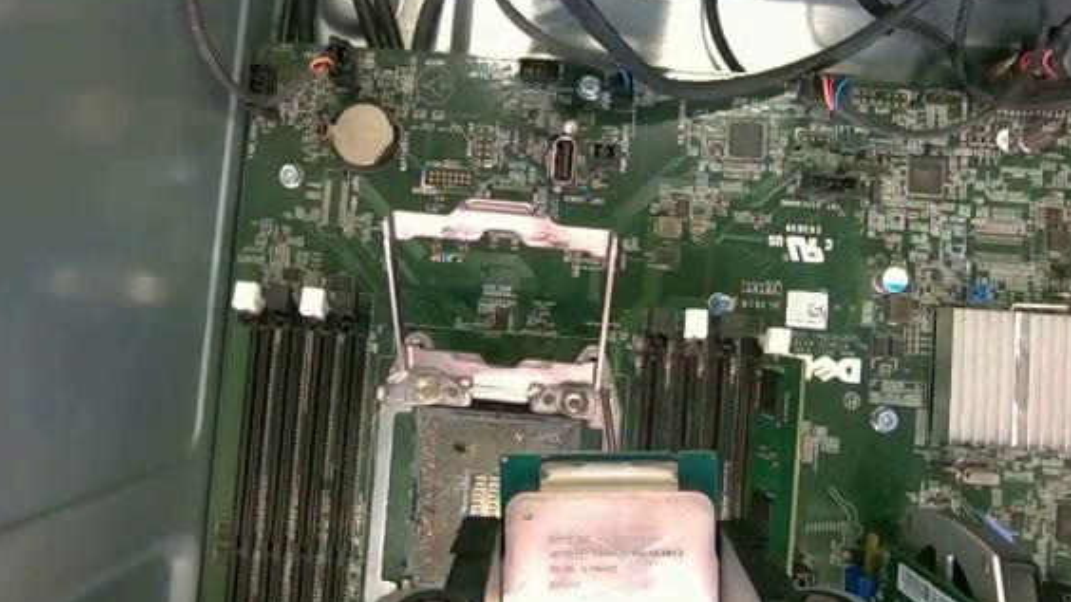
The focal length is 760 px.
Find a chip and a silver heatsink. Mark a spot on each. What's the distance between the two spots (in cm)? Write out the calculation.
Chip: pixel (927, 171), depth ~ 24.1 cm
Silver heatsink: pixel (1013, 369), depth ~ 22.5 cm
Gap in the image plane ~ 6.4 cm
Depth gap = 24.1 - 22.5 = 1.6 cm
Straight-line distance = sqrt(gap in the image plane**2 + depth gap**2) = sqrt(6.4**2 + 1.6**2) = 6.6 cm
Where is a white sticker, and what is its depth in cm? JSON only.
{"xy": [806, 304], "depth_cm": 23.9}
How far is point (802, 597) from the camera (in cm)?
11.4
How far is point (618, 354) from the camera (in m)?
0.239
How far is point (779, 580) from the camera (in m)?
0.122
